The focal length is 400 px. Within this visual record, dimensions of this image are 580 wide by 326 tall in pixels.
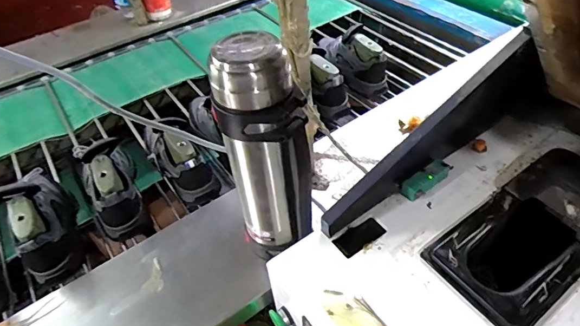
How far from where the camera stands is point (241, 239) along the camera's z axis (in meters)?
0.737

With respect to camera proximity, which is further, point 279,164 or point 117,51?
point 117,51

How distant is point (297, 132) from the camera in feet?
1.752

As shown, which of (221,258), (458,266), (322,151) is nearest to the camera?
(458,266)

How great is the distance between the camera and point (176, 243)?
2.486 feet

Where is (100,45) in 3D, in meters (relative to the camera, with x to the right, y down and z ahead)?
(-0.545, -0.340, 1.167)

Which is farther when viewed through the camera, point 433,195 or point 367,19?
point 367,19

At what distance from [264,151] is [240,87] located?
0.339ft

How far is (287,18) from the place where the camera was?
609 mm

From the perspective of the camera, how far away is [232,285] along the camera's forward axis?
0.687 meters

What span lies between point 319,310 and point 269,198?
18.6 centimetres

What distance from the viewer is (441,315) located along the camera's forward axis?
0.496m

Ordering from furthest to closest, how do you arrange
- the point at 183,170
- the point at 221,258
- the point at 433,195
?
the point at 183,170 → the point at 221,258 → the point at 433,195

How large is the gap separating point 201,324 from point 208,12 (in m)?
1.057

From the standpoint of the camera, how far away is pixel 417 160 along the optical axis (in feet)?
2.114

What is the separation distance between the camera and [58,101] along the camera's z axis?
1.143 meters

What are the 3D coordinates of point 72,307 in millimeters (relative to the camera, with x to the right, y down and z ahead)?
(-362, 242, 688)

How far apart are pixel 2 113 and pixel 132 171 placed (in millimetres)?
443

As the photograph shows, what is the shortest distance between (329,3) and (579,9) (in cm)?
115.2

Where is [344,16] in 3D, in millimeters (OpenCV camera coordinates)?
(196, -525, 1416)

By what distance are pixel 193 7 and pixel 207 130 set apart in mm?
731

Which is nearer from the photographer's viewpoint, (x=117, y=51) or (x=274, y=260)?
(x=274, y=260)

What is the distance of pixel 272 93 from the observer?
0.498 metres
